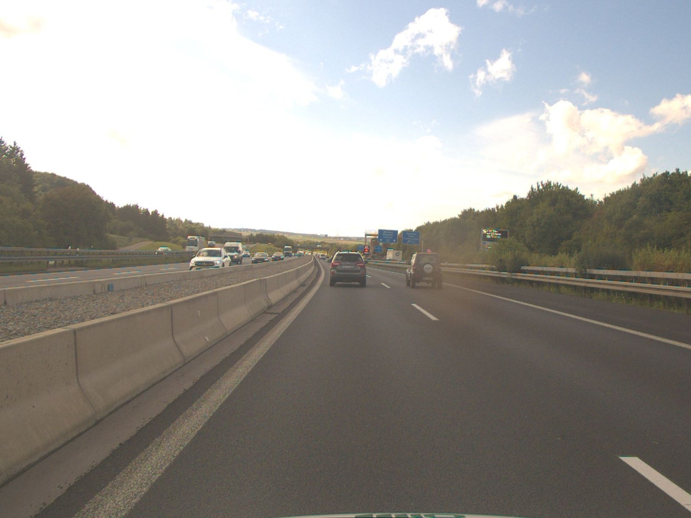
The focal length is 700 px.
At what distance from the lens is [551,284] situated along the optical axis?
3618cm

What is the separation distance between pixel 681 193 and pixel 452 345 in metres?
71.9

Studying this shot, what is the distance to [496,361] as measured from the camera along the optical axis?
1037 centimetres

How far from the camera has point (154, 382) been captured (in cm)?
832

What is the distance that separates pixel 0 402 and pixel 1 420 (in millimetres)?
151

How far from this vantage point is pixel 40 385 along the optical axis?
5700mm

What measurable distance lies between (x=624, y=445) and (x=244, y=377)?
15.9 feet

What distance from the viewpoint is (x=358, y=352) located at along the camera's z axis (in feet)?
37.0

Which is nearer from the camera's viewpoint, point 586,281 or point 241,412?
point 241,412

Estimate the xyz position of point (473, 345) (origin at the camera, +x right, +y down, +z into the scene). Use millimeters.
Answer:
(2255, 1456, 12192)

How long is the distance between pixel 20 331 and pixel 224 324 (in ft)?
19.4

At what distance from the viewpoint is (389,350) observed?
11478 millimetres

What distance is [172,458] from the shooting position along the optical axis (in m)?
5.40

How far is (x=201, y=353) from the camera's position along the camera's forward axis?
1103cm

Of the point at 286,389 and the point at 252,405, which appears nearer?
the point at 252,405

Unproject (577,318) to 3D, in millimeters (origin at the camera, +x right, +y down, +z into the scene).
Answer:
(5855, 1439, 17415)

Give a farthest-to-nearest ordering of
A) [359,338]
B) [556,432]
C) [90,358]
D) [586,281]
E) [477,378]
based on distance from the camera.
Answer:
[586,281]
[359,338]
[477,378]
[90,358]
[556,432]

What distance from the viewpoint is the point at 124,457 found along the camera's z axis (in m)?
5.34

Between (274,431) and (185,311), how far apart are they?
495 cm

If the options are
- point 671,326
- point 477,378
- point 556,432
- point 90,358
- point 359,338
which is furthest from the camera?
point 671,326

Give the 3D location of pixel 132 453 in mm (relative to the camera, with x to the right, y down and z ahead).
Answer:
(-1636, 1422, 5434)

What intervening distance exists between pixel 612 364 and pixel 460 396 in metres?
3.56

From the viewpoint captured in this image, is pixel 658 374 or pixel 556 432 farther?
pixel 658 374
